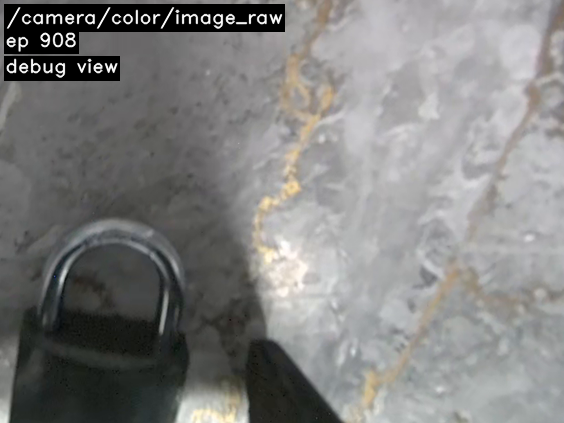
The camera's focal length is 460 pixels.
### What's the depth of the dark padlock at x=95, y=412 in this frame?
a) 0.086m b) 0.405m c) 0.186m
a)

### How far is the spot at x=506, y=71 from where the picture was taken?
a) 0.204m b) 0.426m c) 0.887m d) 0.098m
d)

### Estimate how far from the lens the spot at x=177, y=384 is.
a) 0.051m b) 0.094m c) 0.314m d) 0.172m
b)

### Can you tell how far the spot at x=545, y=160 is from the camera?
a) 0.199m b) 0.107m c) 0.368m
b)

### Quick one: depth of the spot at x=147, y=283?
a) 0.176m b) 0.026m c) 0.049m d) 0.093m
d)

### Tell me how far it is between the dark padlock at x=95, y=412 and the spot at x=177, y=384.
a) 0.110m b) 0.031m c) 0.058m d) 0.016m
d)

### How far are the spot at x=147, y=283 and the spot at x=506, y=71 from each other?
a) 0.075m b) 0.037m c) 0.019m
a)

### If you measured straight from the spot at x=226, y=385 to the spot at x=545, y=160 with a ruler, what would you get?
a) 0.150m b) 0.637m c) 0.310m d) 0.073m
d)

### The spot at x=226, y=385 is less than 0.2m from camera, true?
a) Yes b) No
a)

